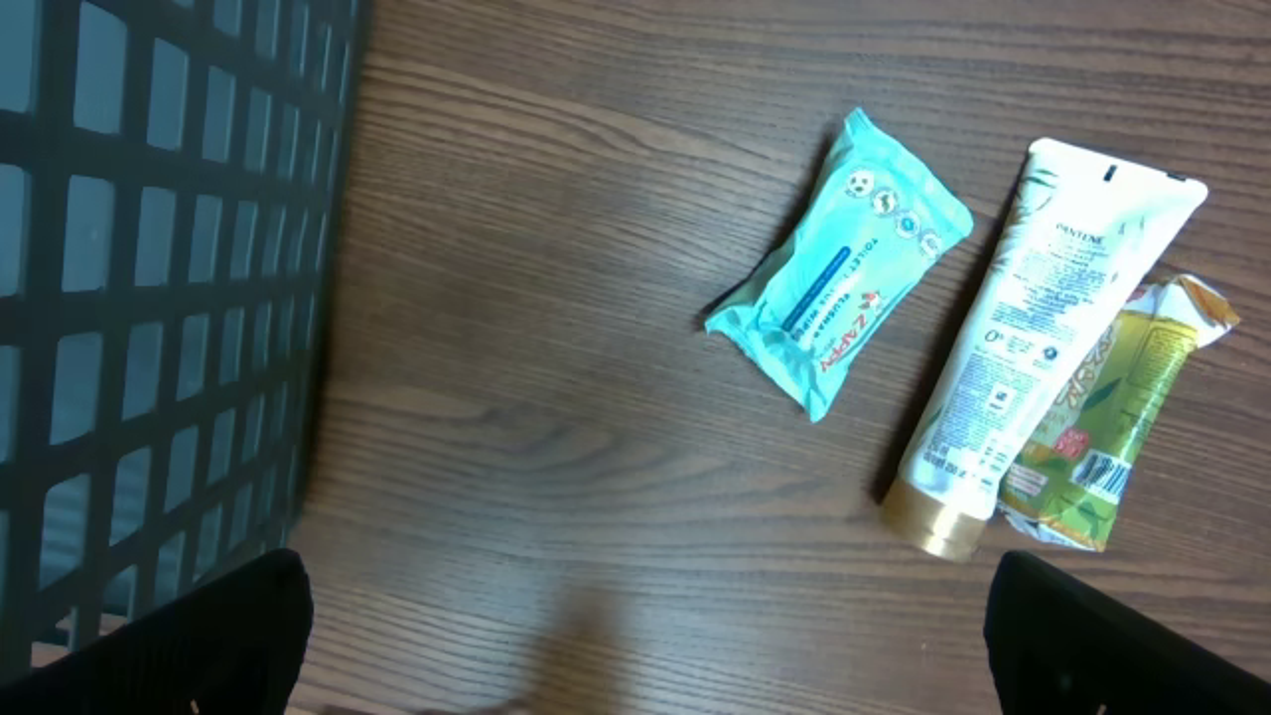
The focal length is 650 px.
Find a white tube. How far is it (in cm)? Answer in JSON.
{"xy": [1101, 209], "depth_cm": 30.8}
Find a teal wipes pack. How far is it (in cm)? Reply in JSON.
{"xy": [884, 221], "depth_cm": 30.4}
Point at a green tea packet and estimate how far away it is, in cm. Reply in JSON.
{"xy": [1065, 479], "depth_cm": 30.3}
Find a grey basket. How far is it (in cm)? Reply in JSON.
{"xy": [179, 98], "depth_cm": 17.3}
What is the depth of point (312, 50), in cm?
24.8
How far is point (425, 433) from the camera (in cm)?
35.2
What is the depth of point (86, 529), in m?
0.165
